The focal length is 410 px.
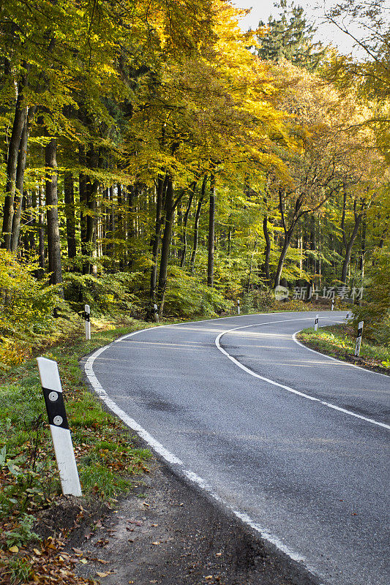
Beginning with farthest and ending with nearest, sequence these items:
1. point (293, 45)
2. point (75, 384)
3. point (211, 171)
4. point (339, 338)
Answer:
point (293, 45)
point (211, 171)
point (339, 338)
point (75, 384)

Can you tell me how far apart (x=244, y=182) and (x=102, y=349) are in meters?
19.1

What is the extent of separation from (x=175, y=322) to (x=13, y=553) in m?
18.3

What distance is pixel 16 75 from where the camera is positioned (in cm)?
1072

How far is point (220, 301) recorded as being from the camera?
86.9 ft

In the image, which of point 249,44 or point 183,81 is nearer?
point 183,81

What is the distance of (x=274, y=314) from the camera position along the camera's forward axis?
29.1 m

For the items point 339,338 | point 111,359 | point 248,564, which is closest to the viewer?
point 248,564

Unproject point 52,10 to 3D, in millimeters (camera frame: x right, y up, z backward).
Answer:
(-2499, 4940, -7117)

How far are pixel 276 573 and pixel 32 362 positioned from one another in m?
7.30

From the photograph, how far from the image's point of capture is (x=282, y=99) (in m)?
21.1

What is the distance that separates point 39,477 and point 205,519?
4.63ft

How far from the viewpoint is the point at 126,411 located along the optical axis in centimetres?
571

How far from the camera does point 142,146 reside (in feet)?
52.5

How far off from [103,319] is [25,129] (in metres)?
7.67

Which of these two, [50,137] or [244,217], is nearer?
[50,137]

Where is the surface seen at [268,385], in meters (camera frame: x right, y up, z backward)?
(1.41, -1.78, -7.82)

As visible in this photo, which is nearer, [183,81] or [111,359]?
[111,359]

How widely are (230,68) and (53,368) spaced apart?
17527 millimetres

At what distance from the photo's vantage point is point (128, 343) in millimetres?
11938

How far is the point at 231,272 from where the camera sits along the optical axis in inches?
1230

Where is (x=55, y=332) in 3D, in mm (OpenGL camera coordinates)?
(-3977, -1141, -11625)

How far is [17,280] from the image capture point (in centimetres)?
1009
